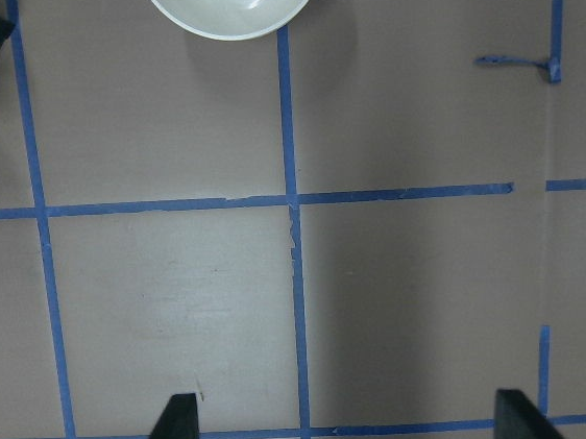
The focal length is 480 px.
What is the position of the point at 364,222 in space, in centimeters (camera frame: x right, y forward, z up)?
(6.8, 45.8, -0.3)

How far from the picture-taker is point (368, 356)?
18.78 inches

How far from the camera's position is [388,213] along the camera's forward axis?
0.46 metres

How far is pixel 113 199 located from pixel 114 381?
184mm

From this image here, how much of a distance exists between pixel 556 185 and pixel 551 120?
0.196 feet

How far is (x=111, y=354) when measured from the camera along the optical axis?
48.5cm

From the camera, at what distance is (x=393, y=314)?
0.47 meters

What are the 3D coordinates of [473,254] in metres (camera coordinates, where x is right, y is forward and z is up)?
(0.173, 0.458, -0.034)

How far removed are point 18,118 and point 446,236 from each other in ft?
1.36

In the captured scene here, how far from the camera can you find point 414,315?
46.9 cm

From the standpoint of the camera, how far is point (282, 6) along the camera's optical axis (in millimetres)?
396

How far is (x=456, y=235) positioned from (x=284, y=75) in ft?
0.72

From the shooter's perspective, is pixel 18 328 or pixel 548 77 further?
pixel 18 328

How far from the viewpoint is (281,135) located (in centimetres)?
44.9

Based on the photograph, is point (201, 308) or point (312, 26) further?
point (201, 308)

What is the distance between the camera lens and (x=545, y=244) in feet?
1.49

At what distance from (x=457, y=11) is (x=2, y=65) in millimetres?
412

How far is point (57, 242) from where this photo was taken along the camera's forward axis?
1.543 feet

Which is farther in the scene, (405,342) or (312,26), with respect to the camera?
(405,342)

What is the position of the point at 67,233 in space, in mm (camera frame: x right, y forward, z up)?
(-216, 469, -13)

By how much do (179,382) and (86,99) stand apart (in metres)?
0.29
